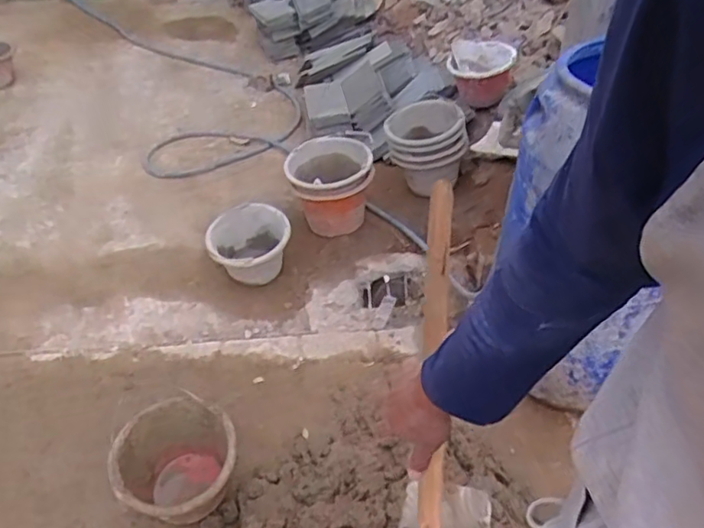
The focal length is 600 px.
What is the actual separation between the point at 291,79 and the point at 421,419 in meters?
2.362

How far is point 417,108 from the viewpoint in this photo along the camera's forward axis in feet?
6.562

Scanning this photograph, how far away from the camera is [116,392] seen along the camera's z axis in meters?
1.517

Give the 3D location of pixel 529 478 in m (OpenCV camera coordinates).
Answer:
(0.384, 0.465, 1.311)

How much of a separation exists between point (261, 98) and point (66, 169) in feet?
2.763

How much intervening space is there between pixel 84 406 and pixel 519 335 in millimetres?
1326

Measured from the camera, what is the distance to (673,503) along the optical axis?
281 millimetres

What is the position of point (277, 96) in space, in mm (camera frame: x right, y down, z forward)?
(-322, -727, 2600)

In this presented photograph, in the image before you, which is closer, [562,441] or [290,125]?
[562,441]

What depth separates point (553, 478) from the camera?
132.3 centimetres

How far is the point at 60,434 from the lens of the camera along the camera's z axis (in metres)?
1.443

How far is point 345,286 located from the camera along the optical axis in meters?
1.828

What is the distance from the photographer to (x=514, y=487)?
50.54 inches

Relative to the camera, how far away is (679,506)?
0.916ft

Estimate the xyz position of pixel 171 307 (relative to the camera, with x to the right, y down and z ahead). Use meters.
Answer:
(-0.539, 0.130, 1.790)

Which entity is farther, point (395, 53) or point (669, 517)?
point (395, 53)

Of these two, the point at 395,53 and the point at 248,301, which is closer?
the point at 248,301

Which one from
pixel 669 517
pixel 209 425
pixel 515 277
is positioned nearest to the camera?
pixel 669 517

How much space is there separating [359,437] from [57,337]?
3.026 feet

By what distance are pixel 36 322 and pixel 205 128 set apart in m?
1.080

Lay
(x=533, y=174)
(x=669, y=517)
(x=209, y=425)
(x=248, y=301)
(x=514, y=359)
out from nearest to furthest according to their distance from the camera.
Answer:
(x=669, y=517) → (x=514, y=359) → (x=533, y=174) → (x=209, y=425) → (x=248, y=301)

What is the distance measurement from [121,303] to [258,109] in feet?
3.641

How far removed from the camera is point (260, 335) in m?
1.688
